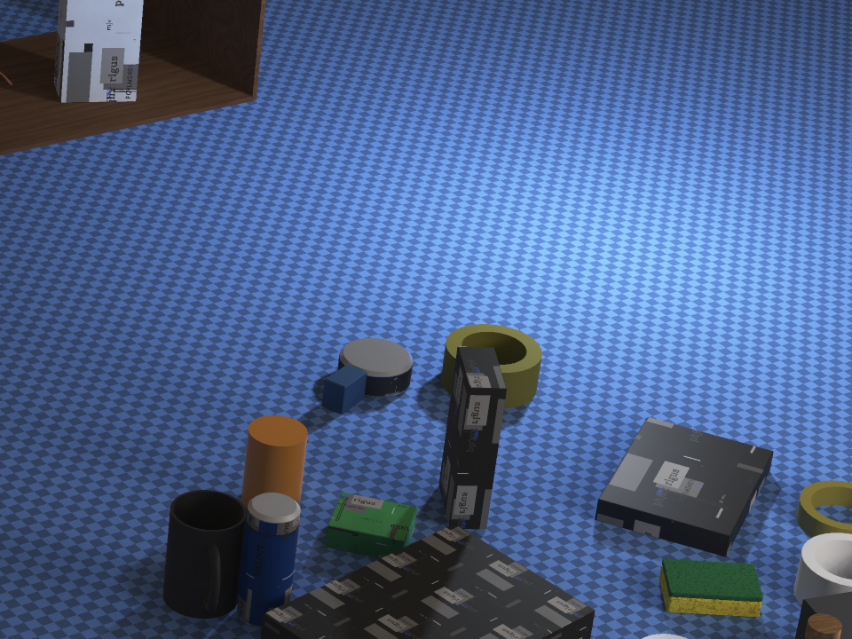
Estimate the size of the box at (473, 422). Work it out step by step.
True size ≈ 19.4 cm
Opposite edges: (460, 527), (484, 347)
Apparent size = √((484 - 460)² + (527 - 347)²) = 182 px
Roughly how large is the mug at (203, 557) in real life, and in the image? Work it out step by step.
True size ≈ 13.0 cm
Opposite edges: (198, 618), (210, 490)
Apparent size = √((210 - 198)² + (618 - 490)²) = 129 px
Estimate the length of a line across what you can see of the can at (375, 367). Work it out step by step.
True size ≈ 8.4 cm
Opposite edges: (338, 363), (411, 372)
Apparent size = √((411 - 338)² + (372 - 363)²) = 74 px
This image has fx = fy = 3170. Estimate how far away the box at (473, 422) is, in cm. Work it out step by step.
Distance from the camera = focal length × true size / apparent size = 3170 × 19.4 / 182 = 337.9 cm
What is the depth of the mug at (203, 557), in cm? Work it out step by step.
Distance from the camera = focal length × true size / apparent size = 3170 × 13.0 / 129 = 319.5 cm
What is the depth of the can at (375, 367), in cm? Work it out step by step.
Distance from the camera = focal length × true size / apparent size = 3170 × 8.4 / 74 = 359.8 cm
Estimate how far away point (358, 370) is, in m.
3.591
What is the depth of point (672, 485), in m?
3.468
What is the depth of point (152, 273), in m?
3.812
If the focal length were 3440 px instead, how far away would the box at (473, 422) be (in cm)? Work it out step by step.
Distance from the camera = focal length × true size / apparent size = 3440 × 19.4 / 182 = 366.7 cm
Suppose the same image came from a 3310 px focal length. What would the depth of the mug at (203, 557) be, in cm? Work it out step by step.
Distance from the camera = focal length × true size / apparent size = 3310 × 13.0 / 129 = 333.6 cm
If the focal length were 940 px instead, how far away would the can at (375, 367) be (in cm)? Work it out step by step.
Distance from the camera = focal length × true size / apparent size = 940 × 8.4 / 74 = 106.7 cm
